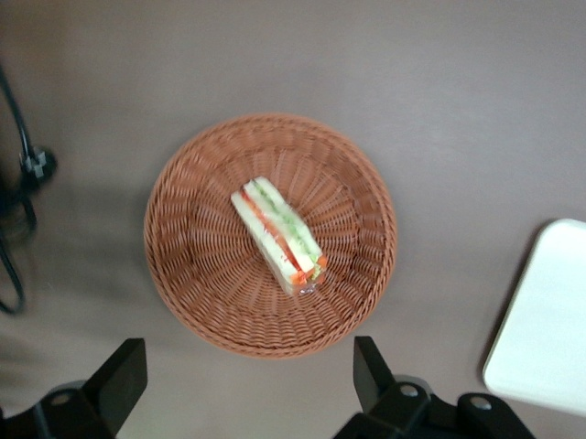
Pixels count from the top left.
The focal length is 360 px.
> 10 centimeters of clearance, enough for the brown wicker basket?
no
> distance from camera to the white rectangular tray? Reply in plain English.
51.0 centimeters.
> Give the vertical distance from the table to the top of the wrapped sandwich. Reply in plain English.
Its top is 11.0 centimeters up.
